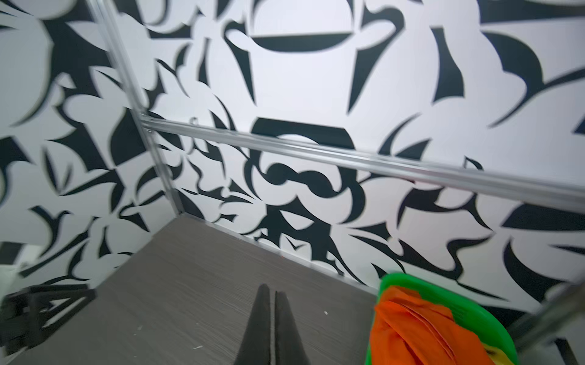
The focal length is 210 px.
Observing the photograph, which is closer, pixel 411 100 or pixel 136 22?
pixel 411 100

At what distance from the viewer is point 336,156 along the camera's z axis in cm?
48.0

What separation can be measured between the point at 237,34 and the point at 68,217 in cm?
71.8

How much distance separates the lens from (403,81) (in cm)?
37.1

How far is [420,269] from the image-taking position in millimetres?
559

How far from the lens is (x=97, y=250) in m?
0.73

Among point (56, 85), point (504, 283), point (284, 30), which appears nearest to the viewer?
point (284, 30)

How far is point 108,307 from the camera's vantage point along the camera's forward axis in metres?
0.63

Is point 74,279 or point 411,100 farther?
point 74,279

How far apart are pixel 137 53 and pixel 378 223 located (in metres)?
0.84

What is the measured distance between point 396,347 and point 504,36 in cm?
48.9

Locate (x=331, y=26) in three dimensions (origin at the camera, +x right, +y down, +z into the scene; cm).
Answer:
(9.5, -27.3, 37.6)

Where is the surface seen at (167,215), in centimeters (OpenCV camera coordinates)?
(-52.3, 13.4, 96.1)

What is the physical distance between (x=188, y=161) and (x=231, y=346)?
58.6 centimetres

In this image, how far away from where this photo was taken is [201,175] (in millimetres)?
795

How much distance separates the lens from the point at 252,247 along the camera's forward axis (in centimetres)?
78.5

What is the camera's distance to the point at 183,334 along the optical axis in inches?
22.29

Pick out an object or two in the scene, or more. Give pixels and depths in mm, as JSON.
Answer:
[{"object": "green basket", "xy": [408, 279], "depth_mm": 560}, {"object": "orange shorts", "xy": [411, 328], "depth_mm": 373}]
